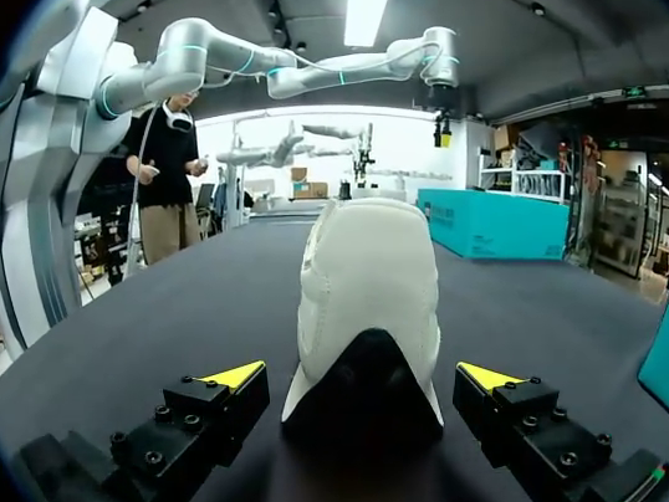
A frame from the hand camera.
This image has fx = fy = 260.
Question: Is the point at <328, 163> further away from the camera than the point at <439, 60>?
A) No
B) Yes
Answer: B

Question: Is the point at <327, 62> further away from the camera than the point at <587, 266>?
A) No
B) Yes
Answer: A

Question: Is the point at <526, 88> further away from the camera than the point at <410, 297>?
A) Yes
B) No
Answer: A

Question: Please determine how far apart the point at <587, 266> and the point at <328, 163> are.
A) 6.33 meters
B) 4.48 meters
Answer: B

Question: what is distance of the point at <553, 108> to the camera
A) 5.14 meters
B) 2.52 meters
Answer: B

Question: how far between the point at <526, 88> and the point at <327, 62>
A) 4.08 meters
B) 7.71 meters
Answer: A

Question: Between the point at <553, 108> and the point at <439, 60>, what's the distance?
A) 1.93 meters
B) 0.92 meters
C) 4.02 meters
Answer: C

